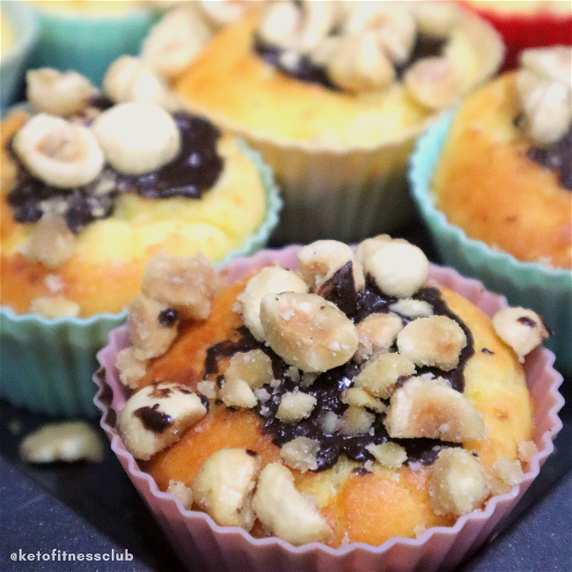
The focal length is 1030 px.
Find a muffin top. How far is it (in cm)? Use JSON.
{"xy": [327, 394], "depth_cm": 15.4}
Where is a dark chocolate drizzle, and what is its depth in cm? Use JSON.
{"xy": [342, 378], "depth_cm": 15.5}
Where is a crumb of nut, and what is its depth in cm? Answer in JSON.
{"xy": [432, 413], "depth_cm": 14.9}
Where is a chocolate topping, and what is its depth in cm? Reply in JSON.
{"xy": [113, 182], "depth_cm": 19.1}
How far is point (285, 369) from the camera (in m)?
0.157
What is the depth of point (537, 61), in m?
0.214
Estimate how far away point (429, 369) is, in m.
0.157
